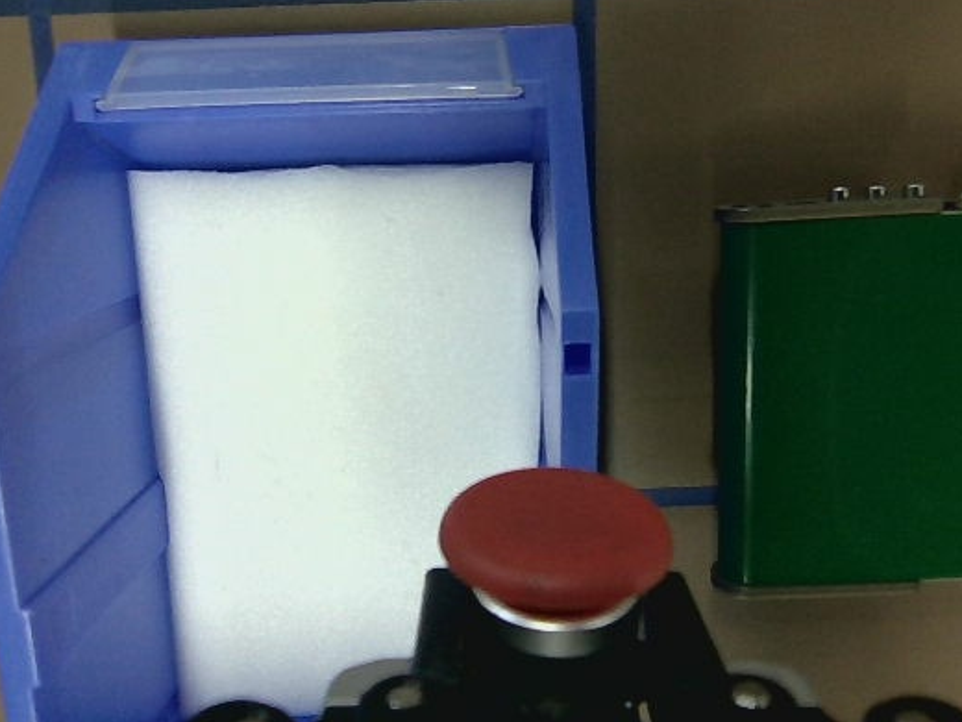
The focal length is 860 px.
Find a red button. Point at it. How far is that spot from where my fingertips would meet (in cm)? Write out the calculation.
Where the fingertips would meet: at (567, 620), depth ~ 16.0 cm
Red button: at (563, 545), depth ~ 13.6 cm
Ahead = object depth - fingertip depth = 13.6 - 16.0 = -2.4 cm
Right of the fingertips ~ -0.3 cm
Down from the fingertips ~ -2.1 cm
Straight-line distance = sqrt(ahead**2 + right**2 + down**2) = sqrt((-2.4)**2 + (-0.3)**2 + (-2.1)**2) = 3.2 cm
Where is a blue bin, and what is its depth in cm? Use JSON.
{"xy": [45, 354], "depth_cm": 30.2}
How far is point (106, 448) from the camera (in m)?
0.344
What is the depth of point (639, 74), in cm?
38.1
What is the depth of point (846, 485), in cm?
34.7
